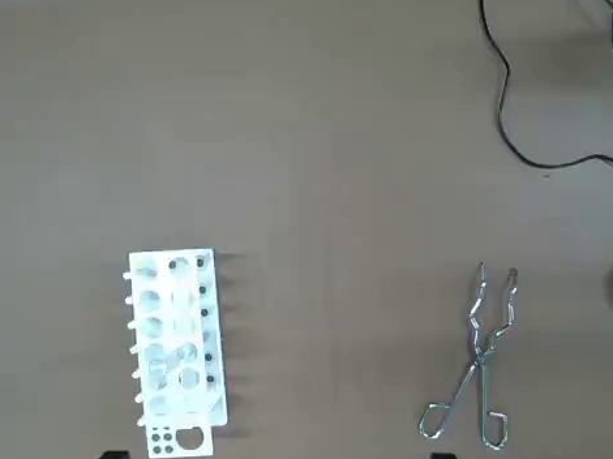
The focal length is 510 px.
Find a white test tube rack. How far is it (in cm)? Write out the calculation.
Position in the image: (175, 355)
Edges: (168, 251), (185, 456)
Size in the image = sqrt((185 - 168)^2 + (456 - 251)^2) = 206 px
Physical size: about 21.9 cm
Depth = focal length * physical size / size in the image = 510 * 21.9 / 206 = 54.2 cm
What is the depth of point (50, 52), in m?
0.588
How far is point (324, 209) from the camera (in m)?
0.606
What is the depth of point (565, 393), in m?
0.630
